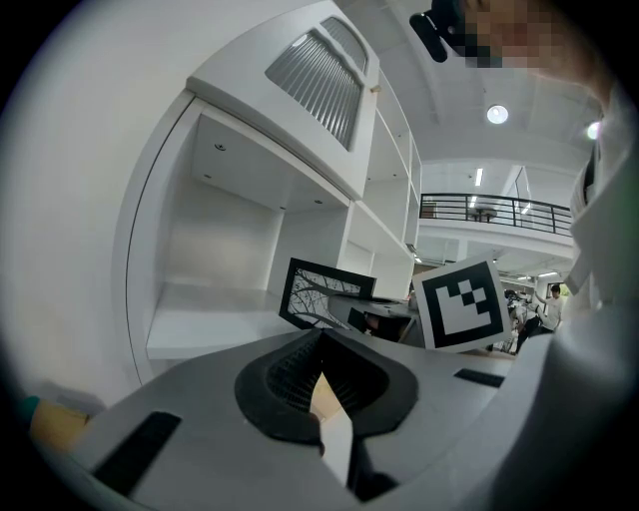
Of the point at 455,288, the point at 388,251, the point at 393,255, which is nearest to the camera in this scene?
the point at 455,288

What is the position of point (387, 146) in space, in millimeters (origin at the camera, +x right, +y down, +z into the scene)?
(238, -387, 441)

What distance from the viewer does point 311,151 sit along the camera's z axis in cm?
17.1

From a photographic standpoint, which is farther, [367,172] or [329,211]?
[367,172]

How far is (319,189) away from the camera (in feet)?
0.744

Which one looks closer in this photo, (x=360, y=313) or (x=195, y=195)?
(x=360, y=313)

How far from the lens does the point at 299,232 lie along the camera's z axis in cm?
36.0

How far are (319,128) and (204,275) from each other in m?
0.373

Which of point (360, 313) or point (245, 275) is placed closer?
point (360, 313)

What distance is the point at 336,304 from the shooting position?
18.4cm

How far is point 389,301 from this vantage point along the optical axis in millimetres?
176

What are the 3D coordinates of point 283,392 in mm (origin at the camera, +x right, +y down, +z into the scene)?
(-20, 73, 62)

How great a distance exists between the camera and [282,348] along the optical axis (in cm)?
7.6

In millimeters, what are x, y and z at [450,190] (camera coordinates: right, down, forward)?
(3679, -1840, 3286)

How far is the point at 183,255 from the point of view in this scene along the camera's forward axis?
0.259m

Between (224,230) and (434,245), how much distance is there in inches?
218.13

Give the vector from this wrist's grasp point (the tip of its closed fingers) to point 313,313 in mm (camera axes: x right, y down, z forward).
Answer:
(-20, 39, 115)

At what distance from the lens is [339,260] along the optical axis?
10.76 inches

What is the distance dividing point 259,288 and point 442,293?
0.421 meters

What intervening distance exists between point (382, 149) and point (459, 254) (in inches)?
165.28

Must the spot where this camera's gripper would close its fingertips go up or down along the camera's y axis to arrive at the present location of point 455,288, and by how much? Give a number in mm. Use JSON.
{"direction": "up", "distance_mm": 29}

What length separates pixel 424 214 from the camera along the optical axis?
12.926ft

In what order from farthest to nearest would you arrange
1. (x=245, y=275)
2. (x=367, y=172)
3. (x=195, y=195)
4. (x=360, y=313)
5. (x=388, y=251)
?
(x=388, y=251) → (x=367, y=172) → (x=245, y=275) → (x=195, y=195) → (x=360, y=313)

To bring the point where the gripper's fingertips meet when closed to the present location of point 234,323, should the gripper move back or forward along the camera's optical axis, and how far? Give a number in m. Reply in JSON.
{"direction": "forward", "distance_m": 0.084}

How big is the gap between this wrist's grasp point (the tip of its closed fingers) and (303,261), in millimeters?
149

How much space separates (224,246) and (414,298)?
38.4 cm
